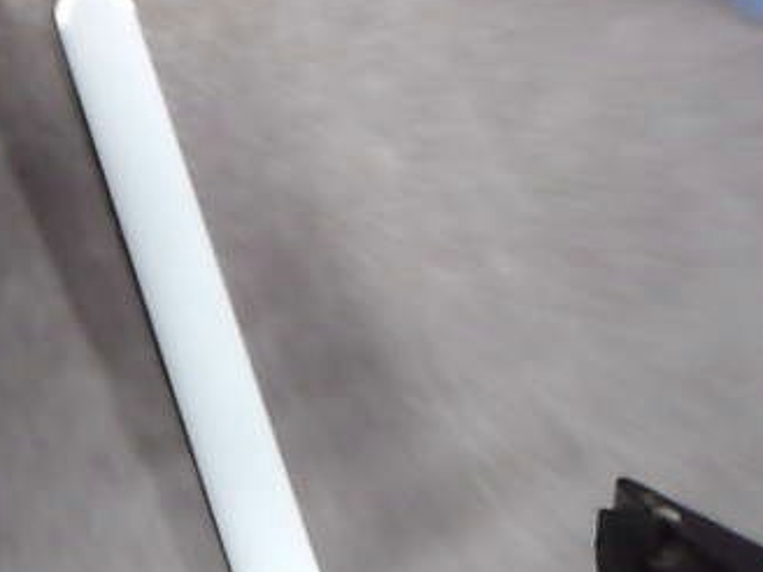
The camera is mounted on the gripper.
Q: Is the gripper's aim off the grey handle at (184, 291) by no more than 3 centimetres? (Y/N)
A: Y.
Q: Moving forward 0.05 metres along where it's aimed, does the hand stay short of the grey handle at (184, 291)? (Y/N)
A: Y.
